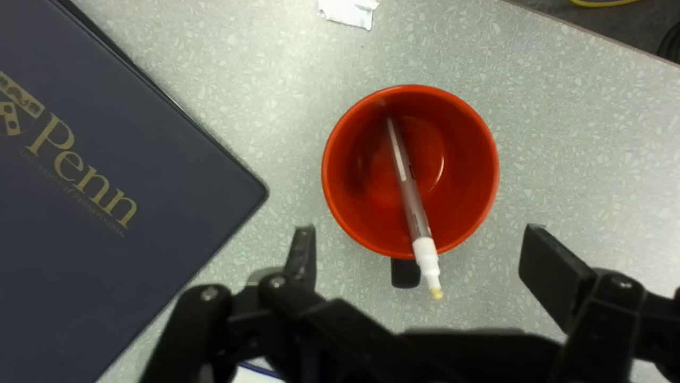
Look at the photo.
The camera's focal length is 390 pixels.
the pen seen at [411, 199] depth estimate (inches):
9.0
the cup seen at [346, 171] z-depth (inches):
10.1
depth of the spot at pixel [260, 67] (inches):
11.3
measured depth of the spot at pixel [538, 138] (inches):
10.6
